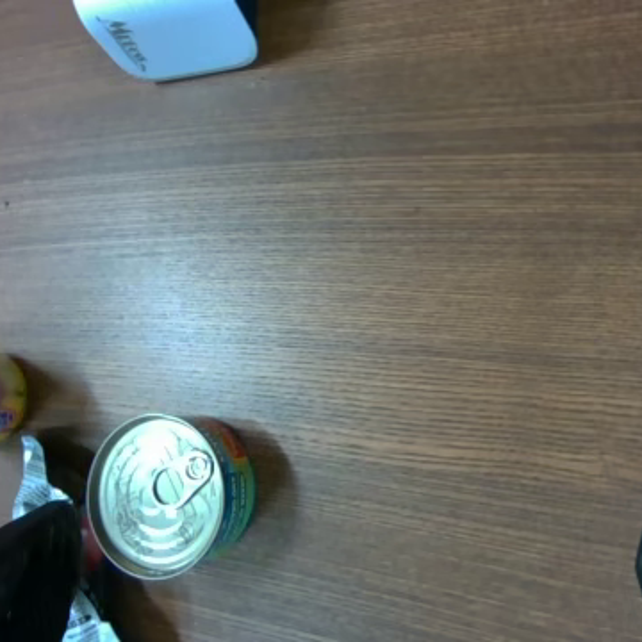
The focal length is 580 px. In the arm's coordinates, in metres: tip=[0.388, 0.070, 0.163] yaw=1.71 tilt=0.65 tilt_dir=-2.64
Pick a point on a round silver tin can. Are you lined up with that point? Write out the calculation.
Round silver tin can: pixel (170, 502)
Spot straight below the gripper: (464, 463)
Gap right in the image ≈ -0.132 m
Gap up in the image ≈ -0.019 m
Image right, in the arm's axes = (cos(yaw), sin(yaw)) = (cos(1.71), sin(1.71)) = (-0.139, 0.990)
Image up, in the arm's axes = (-sin(yaw), cos(yaw)) = (-0.990, -0.139)
Move = gap right × image right + gap up × image up = -0.132 × (-0.139, 0.990) + (-0.019) × (-0.990, -0.139) = (0.037, -0.128) m
Target = tip + move = (0.388, 0.070) + (0.037, -0.128) = (0.425, -0.058) m
Distance to move = √(0.037² + (-0.128)²) = 0.133 m
Lined up (within 0.02 m)? 0.133 ≥ 0.02, so no
